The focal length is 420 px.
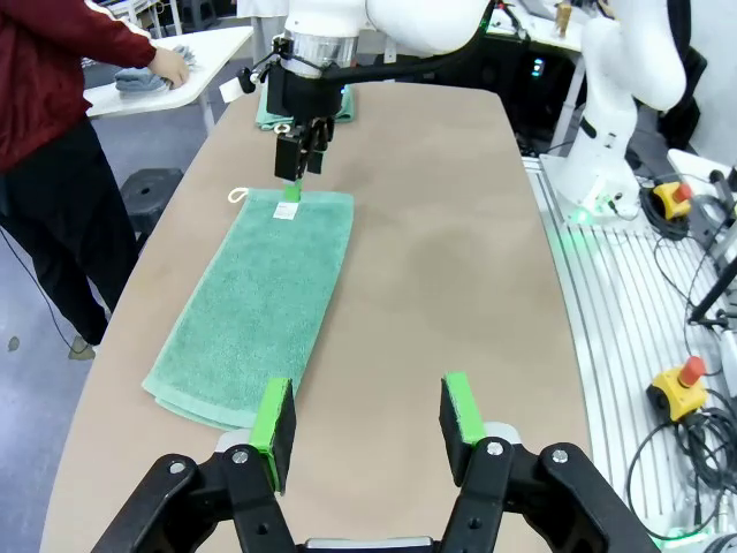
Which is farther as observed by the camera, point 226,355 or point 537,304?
point 537,304

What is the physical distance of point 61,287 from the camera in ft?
3.373

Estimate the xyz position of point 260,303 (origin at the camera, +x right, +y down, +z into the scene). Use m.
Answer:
(-0.130, 0.024, 0.504)

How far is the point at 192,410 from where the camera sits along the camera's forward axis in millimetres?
417

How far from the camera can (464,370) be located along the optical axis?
0.454m

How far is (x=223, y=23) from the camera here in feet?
11.839

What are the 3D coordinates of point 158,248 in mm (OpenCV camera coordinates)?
(-308, -53, 567)

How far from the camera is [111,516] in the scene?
33.6 cm

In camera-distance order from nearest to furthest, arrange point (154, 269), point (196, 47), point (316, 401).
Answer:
point (316, 401) → point (154, 269) → point (196, 47)

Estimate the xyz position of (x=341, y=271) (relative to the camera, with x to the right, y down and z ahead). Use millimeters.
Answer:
(-32, -17, 541)

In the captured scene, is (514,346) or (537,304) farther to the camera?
(537,304)

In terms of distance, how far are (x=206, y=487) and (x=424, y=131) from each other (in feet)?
2.469

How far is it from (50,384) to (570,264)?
1.809 metres

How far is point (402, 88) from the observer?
2.852 feet

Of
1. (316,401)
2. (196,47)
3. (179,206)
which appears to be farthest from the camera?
(196,47)

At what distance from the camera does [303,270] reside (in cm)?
53.7

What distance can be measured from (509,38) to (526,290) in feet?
4.976

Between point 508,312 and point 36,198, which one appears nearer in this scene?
point 508,312

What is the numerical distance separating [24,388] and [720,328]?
2.268m

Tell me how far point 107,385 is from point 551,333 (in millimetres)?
549

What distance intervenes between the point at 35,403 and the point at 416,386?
163.8cm

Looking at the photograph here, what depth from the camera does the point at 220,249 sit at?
0.561 meters

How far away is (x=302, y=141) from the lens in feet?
1.554
